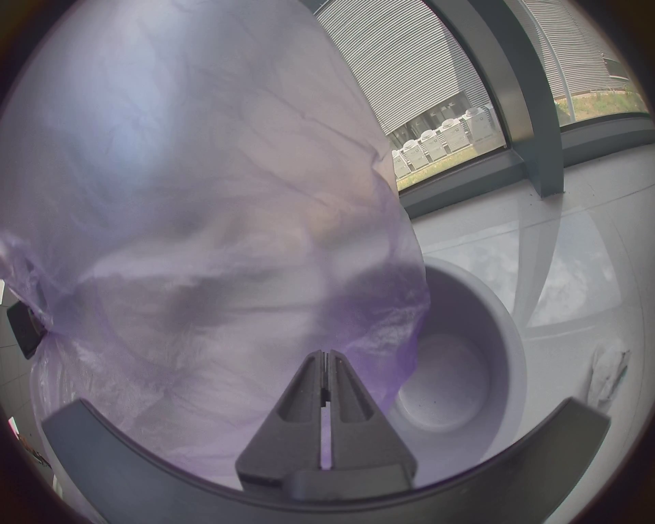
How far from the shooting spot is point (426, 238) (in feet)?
1.40

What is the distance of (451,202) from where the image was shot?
40.8 cm

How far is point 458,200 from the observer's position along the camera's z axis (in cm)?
39.1

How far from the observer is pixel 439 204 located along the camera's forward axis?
0.43m

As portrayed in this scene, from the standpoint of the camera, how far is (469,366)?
209mm

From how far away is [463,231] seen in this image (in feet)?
1.16

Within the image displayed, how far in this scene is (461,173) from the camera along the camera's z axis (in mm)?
368

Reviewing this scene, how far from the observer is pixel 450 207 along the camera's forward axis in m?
0.41
